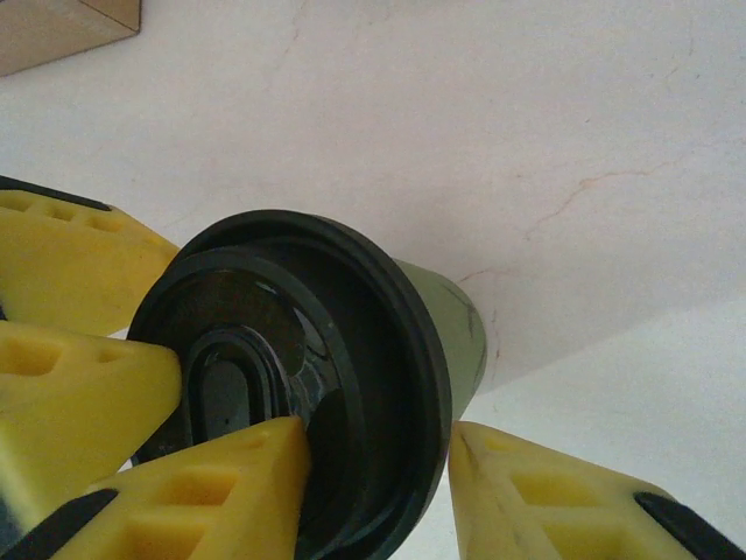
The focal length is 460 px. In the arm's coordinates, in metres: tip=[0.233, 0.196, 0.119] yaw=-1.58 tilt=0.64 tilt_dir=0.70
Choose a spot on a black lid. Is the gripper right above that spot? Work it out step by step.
Black lid: at (286, 315)
Where the gripper would land: (377, 443)
Gap right in the picture ≈ -0.015 m
Gap up in the picture ≈ 0.027 m
Picture right, in the arm's axes = (cos(yaw), sin(yaw)) = (cos(-1.58), sin(-1.58)) = (-0.009, -1.000)
Picture up, in the arm's axes = (-sin(yaw), cos(yaw)) = (1.000, -0.009)
Move = gap right * picture right + gap up * picture up = -0.015 * (-0.009, -1.000) + 0.027 * (1.000, -0.009) = (0.027, 0.015) m
New position = tip + move = (0.233, 0.196) + (0.027, 0.015) = (0.260, 0.211) m
Distance to move = sqrt(0.027^2 + 0.015^2) = 0.031 m
Lined up (within 0.02 m)? 0.031 >= 0.02, so no
